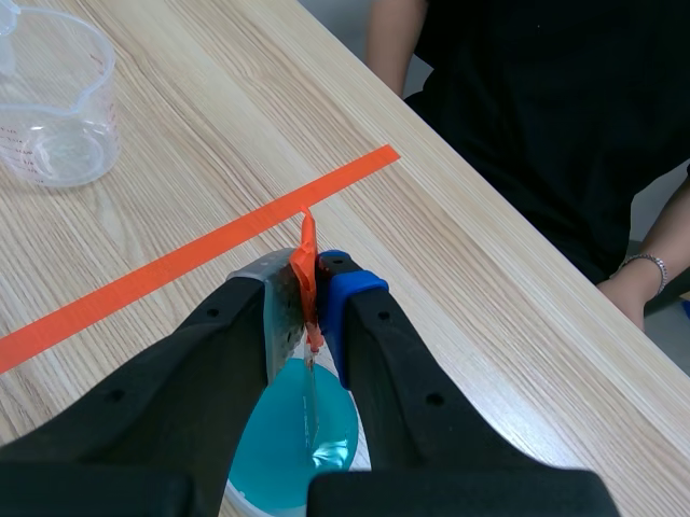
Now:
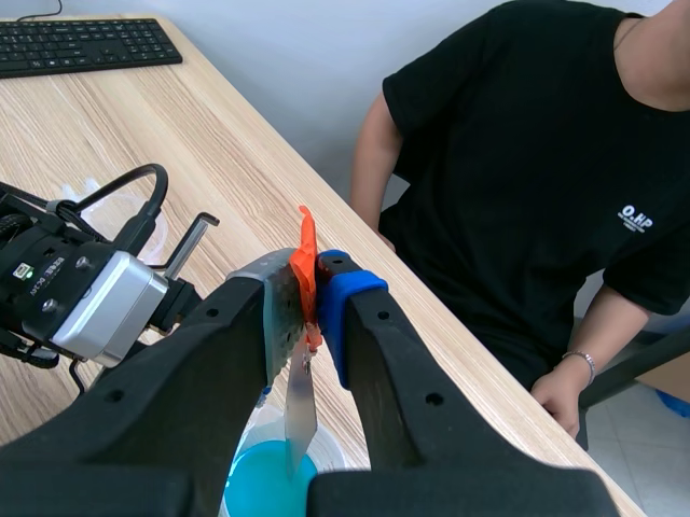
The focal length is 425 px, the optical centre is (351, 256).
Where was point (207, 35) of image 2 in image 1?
out of view
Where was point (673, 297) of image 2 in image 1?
out of view
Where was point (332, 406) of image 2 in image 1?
hidden
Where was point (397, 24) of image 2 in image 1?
out of view
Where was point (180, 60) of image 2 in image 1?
out of view
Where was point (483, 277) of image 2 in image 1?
[536, 166]
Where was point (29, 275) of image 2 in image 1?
out of view
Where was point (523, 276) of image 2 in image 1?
[586, 164]
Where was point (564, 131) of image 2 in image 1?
out of view
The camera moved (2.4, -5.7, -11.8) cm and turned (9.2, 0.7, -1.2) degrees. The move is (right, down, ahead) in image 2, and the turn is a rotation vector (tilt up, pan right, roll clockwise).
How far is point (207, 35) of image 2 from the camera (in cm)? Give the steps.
Match in image 1: out of view, so can't triangulate
Depth ~ 80.3 cm
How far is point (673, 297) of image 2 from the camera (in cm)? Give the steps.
Match in image 1: out of view, so can't triangulate
Depth ~ 69.2 cm
